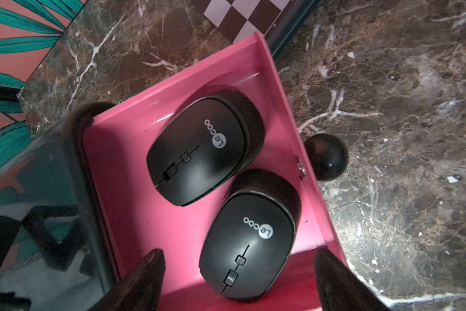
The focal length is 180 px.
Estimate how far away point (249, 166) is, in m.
0.150
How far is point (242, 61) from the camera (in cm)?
12.7
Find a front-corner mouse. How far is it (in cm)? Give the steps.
Position in the image: (250, 238)
Edge pixels: (215, 218), (289, 254)
Size in pixels = √((289 − 215)² + (254 − 218)²) = 82 px
Real size ≈ 5.5 cm
Depth = focal length × real size ÷ size in pixels = 180 × 5.5 ÷ 82 = 12.1 cm
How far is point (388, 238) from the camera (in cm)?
21.1
